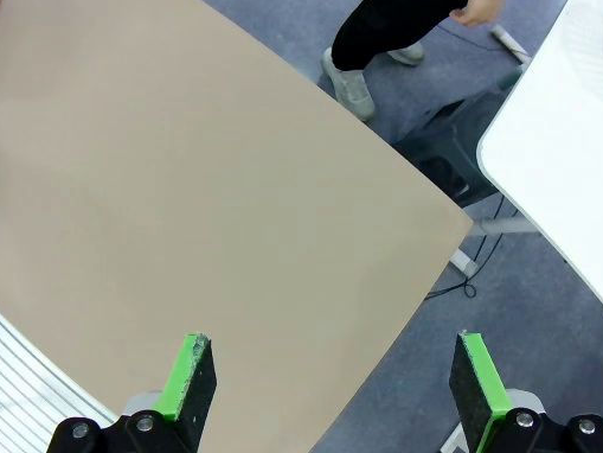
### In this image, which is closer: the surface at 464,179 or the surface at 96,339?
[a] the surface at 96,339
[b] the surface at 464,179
[a]

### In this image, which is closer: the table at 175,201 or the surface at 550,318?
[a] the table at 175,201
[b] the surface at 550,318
[a]

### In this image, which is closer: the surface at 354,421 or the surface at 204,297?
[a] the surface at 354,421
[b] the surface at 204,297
[b]

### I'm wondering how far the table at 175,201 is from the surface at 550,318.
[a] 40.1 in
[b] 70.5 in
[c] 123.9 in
[b]

